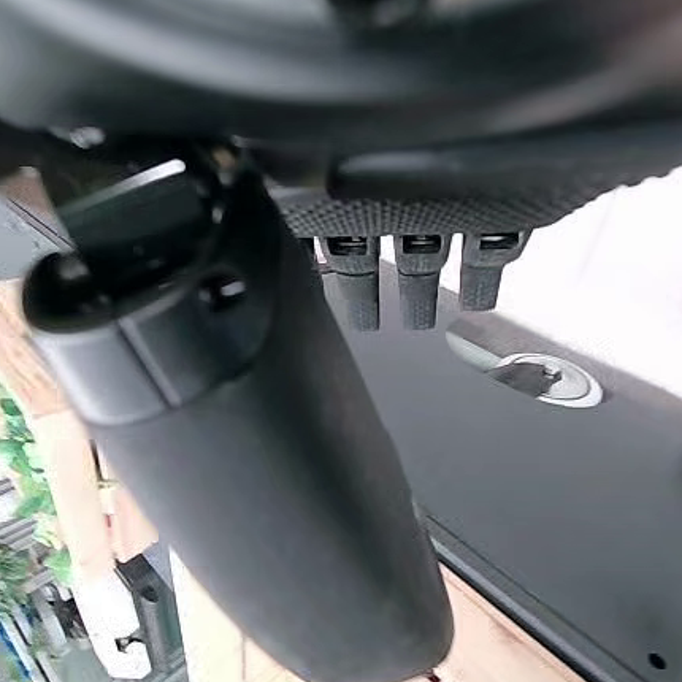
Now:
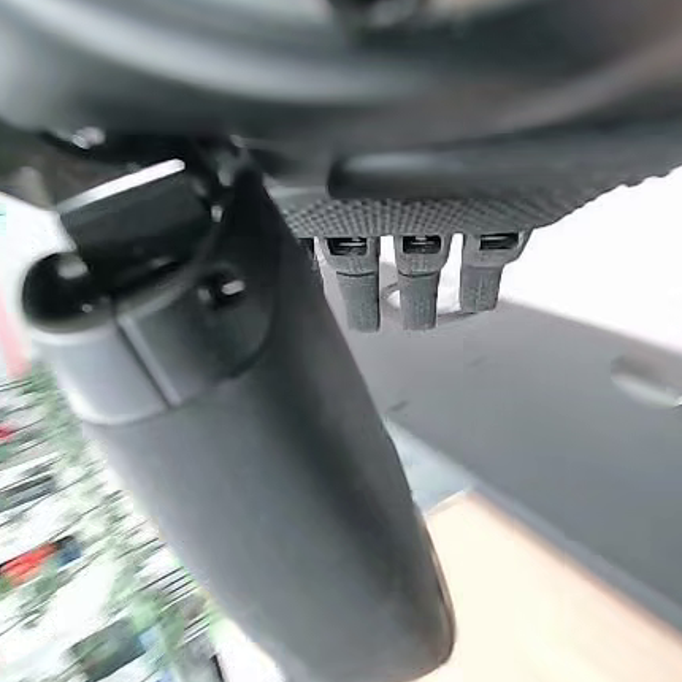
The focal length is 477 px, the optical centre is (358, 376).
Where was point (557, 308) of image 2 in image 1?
hidden
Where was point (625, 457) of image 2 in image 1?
[445, 413]
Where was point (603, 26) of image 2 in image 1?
on the gripper
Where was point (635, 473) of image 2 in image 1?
[450, 427]
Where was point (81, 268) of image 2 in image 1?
on the gripper
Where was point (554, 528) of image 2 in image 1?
hidden
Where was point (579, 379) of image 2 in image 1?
[420, 342]
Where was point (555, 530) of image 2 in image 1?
hidden
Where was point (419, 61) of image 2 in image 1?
on the gripper
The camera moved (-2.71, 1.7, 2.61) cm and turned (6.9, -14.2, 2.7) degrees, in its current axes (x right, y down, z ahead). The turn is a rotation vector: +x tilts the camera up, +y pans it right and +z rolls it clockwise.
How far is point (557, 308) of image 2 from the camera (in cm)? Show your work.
Same point in image 1: hidden, so can't triangulate
Estimated depth ≈ 68.3 cm
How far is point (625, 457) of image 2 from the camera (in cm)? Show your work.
Same point in image 1: (445, 413)
Lens distortion: small
With the camera's turn undone = (445, 413) rotated by (-6.9, 14.2, -2.7) degrees = (582, 470)
Disparity in x = 582 - 625 = -43 px
Pixels from centre = 582 - 358 = 224 px
Depth = (focal length * move right - pixels from centre * move ahead) / disparity = (477 * (-2.71) - 224 * 2.61) / (-43) = (-1292.67 - 584.64) / (-43) = -1877.31 / (-43) = 43.7 cm
